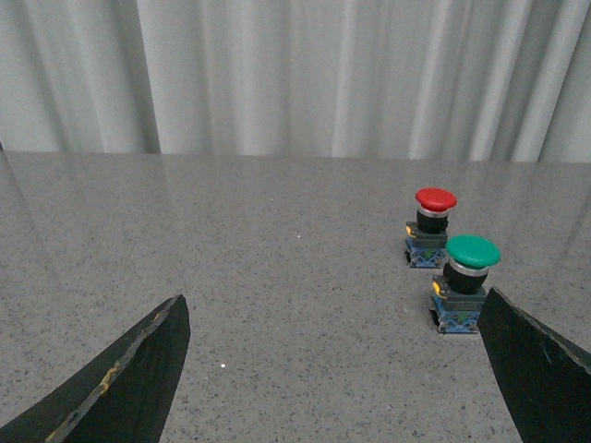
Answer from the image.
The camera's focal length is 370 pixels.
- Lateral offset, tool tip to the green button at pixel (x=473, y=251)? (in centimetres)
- 11.9 centimetres to the right
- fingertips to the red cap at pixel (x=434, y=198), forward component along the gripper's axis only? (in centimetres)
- 23.4 centimetres
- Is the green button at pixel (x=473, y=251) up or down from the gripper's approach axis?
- down
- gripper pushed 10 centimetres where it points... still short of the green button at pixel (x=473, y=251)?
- yes
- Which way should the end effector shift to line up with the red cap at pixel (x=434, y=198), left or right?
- right
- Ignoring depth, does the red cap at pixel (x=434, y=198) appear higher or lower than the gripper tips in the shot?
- higher
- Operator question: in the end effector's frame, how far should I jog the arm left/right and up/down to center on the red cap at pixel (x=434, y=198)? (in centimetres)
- 12.1 centimetres to the right, 8.3 centimetres down
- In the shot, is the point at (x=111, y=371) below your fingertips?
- yes
